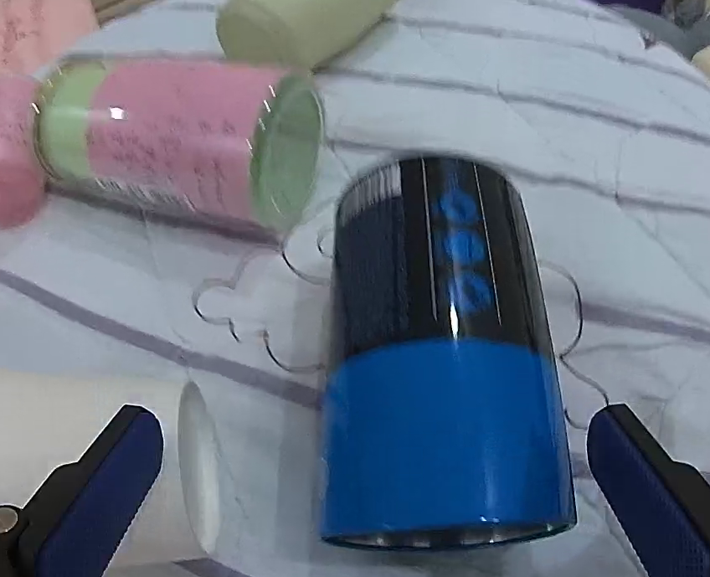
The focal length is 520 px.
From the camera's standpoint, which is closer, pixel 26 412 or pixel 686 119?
pixel 26 412

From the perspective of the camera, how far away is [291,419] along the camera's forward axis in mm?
170

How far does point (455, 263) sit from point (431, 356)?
2.6 cm

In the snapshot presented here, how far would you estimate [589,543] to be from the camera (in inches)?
5.27

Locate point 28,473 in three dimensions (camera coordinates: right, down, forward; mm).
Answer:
(-81, 47, 103)

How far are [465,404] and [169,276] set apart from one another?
14.7cm

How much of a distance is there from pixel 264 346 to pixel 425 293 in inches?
3.29

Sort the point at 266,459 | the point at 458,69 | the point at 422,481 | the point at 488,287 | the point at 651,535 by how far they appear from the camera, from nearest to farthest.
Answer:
the point at 651,535 → the point at 422,481 → the point at 488,287 → the point at 266,459 → the point at 458,69

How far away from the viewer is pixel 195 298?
202 mm

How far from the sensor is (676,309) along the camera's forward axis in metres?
0.175

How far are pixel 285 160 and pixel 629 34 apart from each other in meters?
0.264

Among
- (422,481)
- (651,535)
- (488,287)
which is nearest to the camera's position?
(651,535)

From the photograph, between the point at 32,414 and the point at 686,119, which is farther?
the point at 686,119

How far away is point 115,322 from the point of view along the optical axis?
19.9 centimetres

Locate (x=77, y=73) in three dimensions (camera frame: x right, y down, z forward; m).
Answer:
(-0.132, -0.099, 0.203)

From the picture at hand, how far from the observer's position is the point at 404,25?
0.304m

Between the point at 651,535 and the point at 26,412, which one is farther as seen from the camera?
the point at 26,412

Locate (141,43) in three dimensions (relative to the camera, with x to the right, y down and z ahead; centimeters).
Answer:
(-16.0, -17.9, 33.0)

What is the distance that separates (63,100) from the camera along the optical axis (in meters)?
0.198

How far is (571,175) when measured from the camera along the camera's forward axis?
219 mm

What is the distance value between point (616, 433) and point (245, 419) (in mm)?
121

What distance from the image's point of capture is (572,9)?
309mm

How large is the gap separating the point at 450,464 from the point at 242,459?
8.7cm
